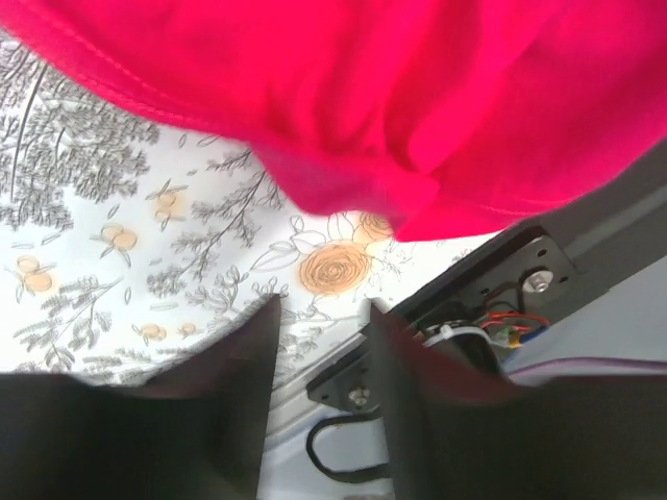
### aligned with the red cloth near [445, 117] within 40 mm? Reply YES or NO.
NO

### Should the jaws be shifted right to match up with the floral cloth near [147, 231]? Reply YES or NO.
NO

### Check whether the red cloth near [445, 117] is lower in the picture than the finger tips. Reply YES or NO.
NO

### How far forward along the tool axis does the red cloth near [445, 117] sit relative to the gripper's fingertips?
5.0 cm

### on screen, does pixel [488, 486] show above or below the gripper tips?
below

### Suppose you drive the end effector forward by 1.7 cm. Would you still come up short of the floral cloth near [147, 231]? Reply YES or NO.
YES

